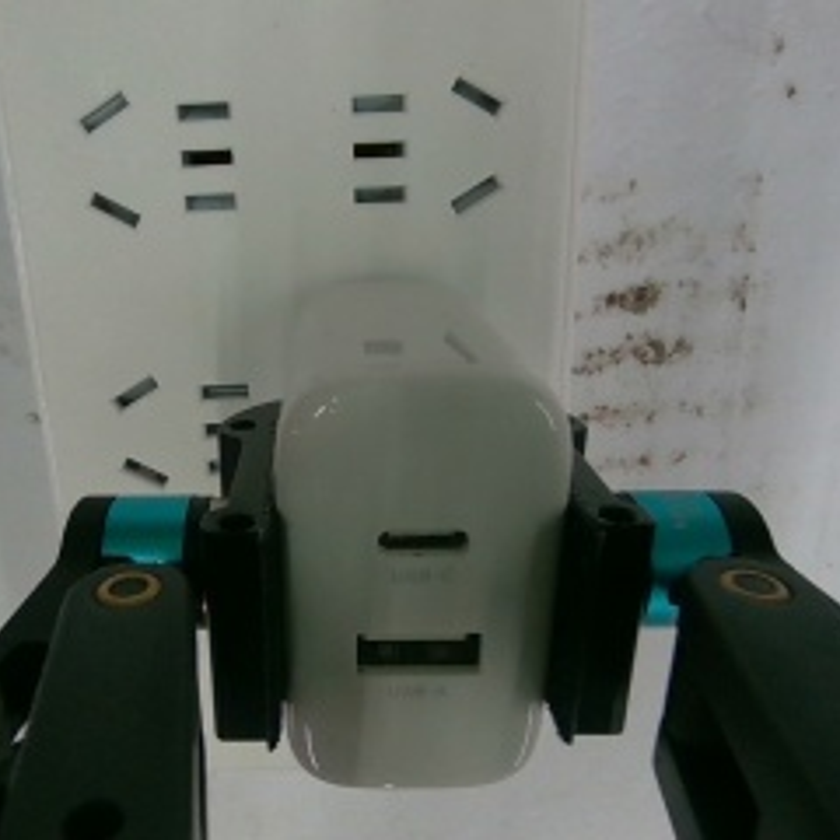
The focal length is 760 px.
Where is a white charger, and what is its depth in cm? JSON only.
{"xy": [425, 449], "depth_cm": 7.9}
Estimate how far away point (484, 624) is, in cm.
8.6
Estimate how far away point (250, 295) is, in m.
0.12
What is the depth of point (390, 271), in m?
0.12
